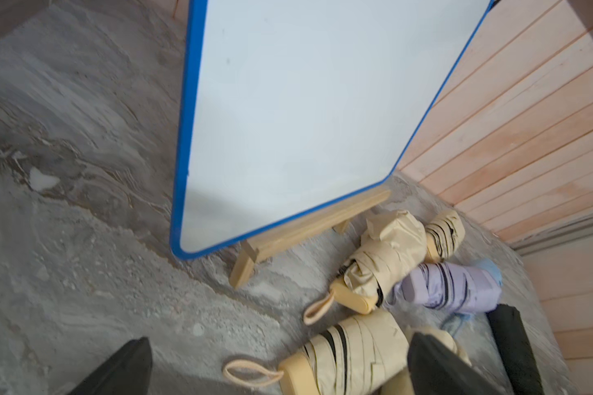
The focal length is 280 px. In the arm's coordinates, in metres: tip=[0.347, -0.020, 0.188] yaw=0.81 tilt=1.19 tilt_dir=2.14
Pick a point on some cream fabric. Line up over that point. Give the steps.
Cream fabric: at (357, 355)
Where the gripper would land: (168, 386)
Error right in the picture ≈ 0.170 m
Error up in the picture ≈ 0.028 m
Picture right, in the arm's axes = (cos(yaw), sin(yaw)) = (cos(0.81), sin(0.81)) = (0.689, 0.724)
Picture up, in the arm's axes = (-sin(yaw), cos(yaw)) = (-0.724, 0.689)
Move = error right × picture right + error up × picture up = 0.170 × (0.689, 0.724) + 0.028 × (-0.724, 0.689) = (0.097, 0.142) m
New position = tip + move = (0.347, -0.020) + (0.097, 0.142) = (0.444, 0.122) m
Length of the move = √(0.097² + 0.142²) = 0.172 m
Lined up to begin with (within 0.02 m)? 0.172 ≥ 0.02, so no
